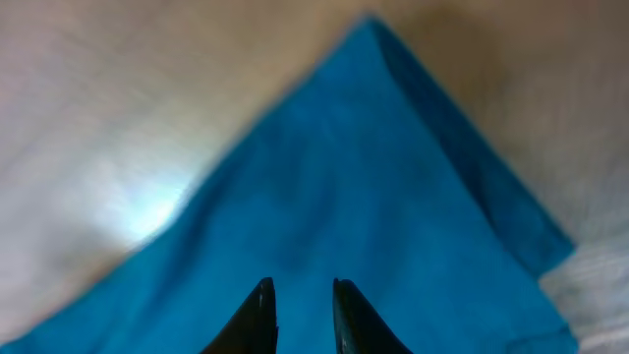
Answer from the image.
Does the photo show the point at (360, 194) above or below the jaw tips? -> above
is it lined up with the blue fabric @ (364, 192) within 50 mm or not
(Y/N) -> Y
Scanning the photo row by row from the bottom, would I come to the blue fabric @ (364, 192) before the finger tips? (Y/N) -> N
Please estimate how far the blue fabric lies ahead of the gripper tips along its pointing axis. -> 72 mm
